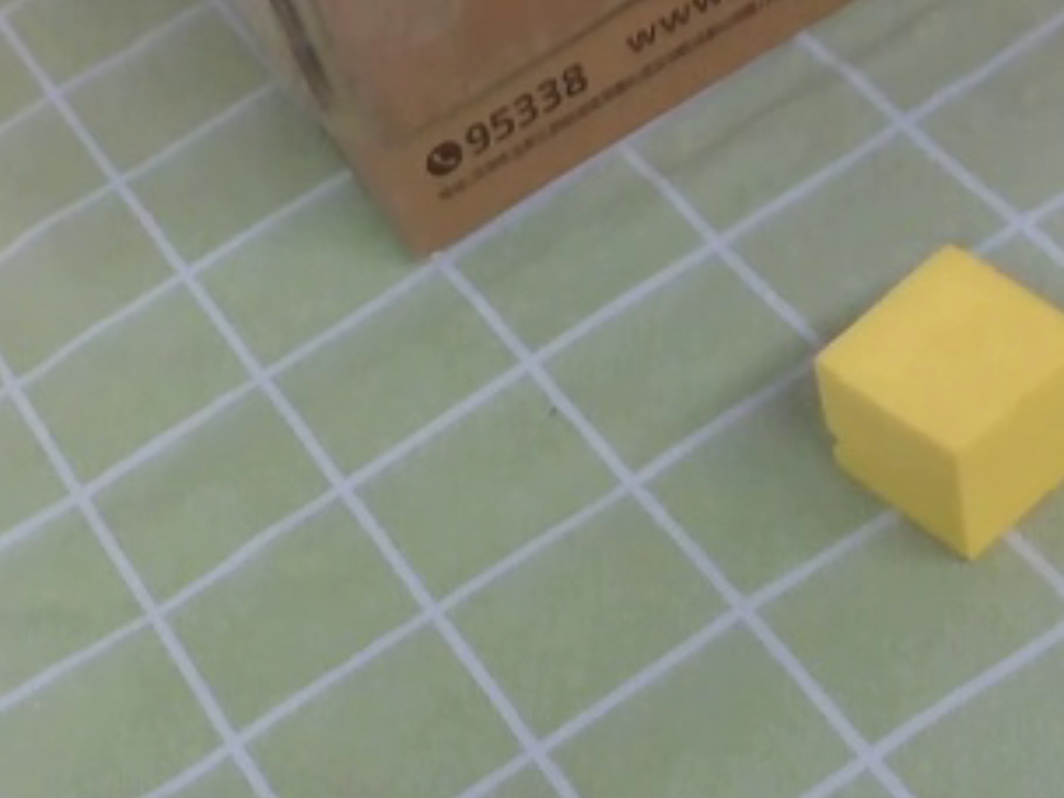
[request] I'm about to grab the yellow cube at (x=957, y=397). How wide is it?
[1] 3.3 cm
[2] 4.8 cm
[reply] 2
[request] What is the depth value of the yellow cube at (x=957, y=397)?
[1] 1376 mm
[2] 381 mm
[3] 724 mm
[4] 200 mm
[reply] 2
